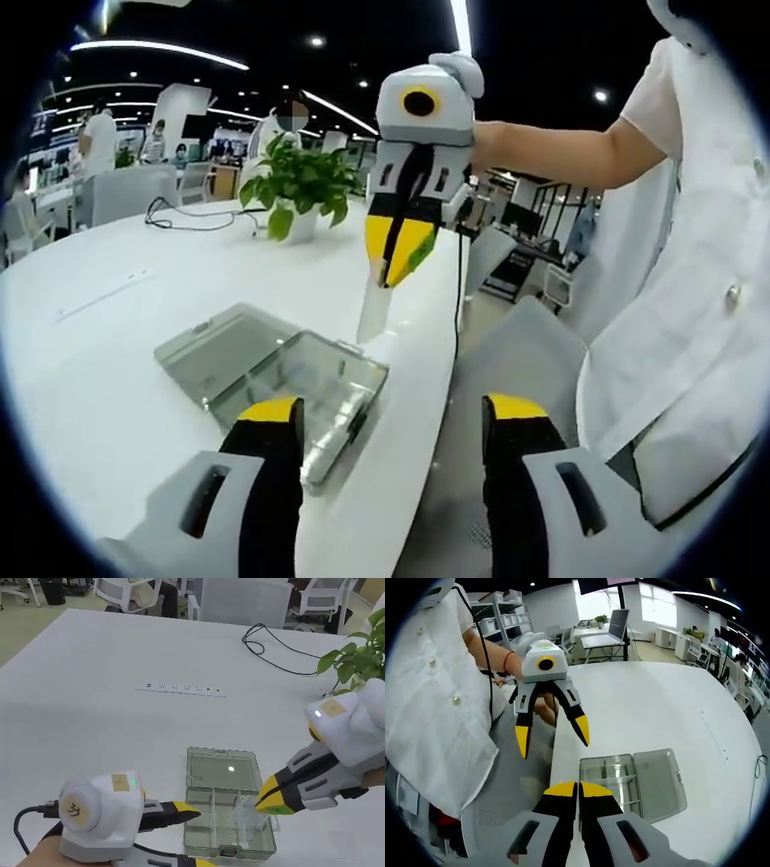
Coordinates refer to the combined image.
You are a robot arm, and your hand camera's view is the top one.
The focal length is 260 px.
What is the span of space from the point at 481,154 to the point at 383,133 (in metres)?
0.103

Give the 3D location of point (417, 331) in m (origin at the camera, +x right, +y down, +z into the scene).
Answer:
(0.050, 0.078, 0.451)

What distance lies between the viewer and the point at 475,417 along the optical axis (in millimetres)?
264

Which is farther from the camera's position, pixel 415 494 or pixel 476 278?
pixel 476 278

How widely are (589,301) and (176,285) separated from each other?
274.9cm

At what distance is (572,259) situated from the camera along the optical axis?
234.6 centimetres

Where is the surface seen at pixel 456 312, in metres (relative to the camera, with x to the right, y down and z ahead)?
(0.142, 0.052, 0.532)

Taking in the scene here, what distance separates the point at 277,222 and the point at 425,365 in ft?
1.699

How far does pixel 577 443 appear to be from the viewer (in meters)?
0.126

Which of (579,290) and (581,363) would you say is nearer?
(581,363)

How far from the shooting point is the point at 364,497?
6.57 inches

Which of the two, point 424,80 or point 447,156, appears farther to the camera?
point 447,156

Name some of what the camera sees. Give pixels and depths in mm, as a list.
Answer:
- box [286, 370]: 270 mm

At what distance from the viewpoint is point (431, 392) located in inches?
12.56

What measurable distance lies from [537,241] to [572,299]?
1179 mm

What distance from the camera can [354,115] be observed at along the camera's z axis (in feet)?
14.477

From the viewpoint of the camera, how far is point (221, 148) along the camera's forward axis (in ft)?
12.034

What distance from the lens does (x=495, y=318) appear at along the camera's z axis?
2491 millimetres
